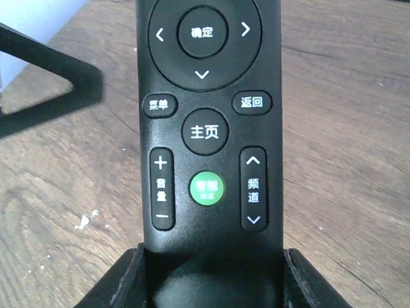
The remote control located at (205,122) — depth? It's roughly 0.081 m from the lens.
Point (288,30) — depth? It's roughly 0.357 m from the lens.
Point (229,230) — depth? It's roughly 0.082 m from the lens.
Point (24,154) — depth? It's roughly 0.452 m from the lens.
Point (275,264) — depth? It's roughly 0.080 m from the lens.
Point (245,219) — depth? It's roughly 0.081 m from the lens.
